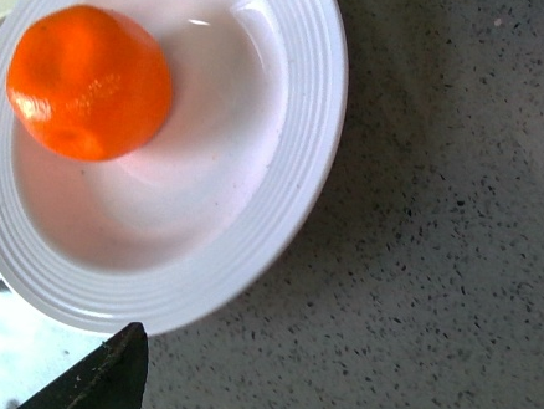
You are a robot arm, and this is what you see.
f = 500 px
[request] Teleop check — nudging the hand 4 in forward, would it still be short of the plate at pixel (153, 235)? (Y/N)
[reply] Y
[request] Relative to my fingertips, how far to the side is the plate at pixel (153, 235)? [inches] Round it. Answer in a sentence.
[reply] It's 3 in to the left.
